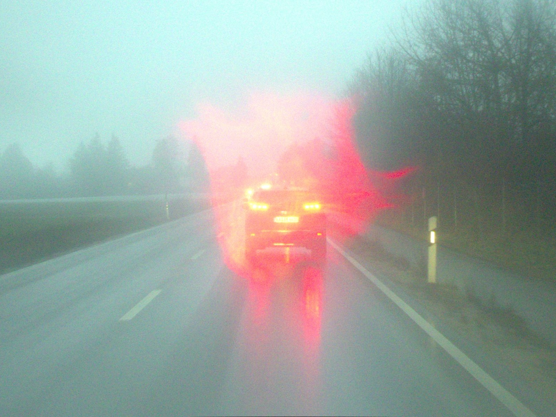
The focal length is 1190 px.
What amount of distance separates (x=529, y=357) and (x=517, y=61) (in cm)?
3302

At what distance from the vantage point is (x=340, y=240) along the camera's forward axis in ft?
80.5

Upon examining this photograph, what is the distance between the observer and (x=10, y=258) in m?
27.2

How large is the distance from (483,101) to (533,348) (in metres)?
41.4

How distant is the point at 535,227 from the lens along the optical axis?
122ft

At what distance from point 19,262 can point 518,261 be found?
11.5 metres

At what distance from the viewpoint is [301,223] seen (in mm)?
24477

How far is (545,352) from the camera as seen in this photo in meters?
11.9

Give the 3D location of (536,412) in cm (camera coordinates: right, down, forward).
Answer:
(176, 138, 809)

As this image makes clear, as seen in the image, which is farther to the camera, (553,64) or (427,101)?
(427,101)

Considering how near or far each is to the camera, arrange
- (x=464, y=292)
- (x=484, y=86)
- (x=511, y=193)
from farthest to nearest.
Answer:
(x=484, y=86) → (x=511, y=193) → (x=464, y=292)

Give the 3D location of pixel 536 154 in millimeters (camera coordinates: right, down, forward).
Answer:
(9263, -1937, 42589)

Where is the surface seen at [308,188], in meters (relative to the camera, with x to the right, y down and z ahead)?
(0.63, -0.41, 24.41)

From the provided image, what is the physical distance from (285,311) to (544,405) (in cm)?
1645

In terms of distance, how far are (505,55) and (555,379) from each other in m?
43.5

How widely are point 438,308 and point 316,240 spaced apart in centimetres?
885

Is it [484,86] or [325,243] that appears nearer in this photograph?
[325,243]

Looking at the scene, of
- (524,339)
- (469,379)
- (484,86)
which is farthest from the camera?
(484,86)

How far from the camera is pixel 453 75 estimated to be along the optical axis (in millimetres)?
52210

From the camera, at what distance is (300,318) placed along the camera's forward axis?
2439 centimetres

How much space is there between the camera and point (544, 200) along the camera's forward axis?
3834 cm

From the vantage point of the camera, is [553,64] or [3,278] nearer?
[3,278]

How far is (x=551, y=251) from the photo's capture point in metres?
30.5
